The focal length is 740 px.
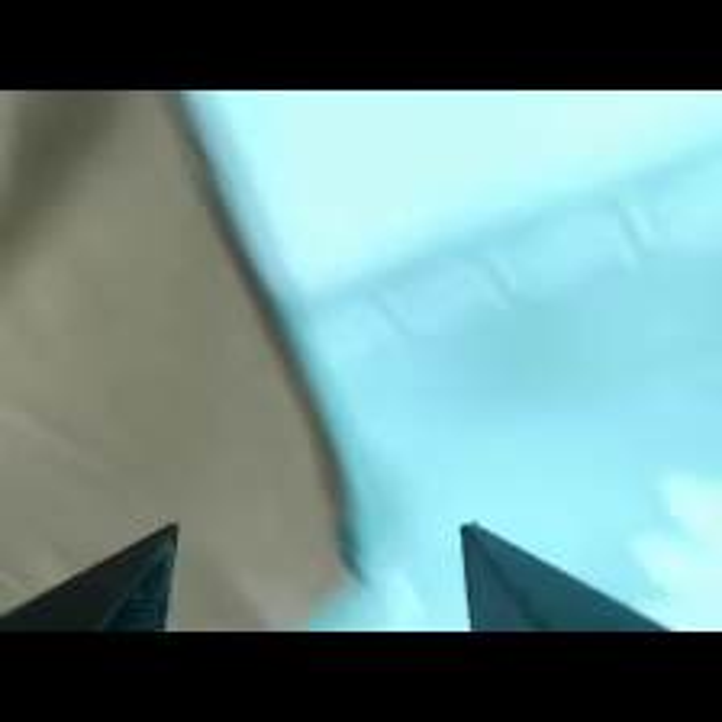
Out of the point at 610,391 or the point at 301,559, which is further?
the point at 301,559

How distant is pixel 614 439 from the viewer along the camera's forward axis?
20.1 cm

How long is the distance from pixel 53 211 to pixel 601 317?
0.709 feet

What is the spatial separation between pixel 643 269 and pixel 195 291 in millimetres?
152

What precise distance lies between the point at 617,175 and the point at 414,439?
9.8 cm

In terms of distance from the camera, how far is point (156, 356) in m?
0.294

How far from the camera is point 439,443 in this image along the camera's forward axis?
0.233m

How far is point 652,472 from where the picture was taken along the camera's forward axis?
19.8cm

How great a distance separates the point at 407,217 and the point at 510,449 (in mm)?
75

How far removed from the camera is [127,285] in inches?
11.39

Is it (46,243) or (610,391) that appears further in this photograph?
(46,243)

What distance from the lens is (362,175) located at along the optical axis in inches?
8.60

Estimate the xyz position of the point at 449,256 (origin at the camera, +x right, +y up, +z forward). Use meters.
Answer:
(0.039, 0.041, 0.210)

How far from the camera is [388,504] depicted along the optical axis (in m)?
0.253

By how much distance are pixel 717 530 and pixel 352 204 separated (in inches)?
5.32

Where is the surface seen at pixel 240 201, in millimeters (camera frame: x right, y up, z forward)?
(-24, 66, 245)

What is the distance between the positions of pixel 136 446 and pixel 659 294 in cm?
21.8

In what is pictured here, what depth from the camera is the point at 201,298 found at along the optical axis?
0.270 meters

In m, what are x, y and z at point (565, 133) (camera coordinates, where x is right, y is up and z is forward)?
(0.062, 0.066, 0.182)

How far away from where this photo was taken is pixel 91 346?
0.315 metres

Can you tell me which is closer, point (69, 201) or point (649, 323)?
point (649, 323)
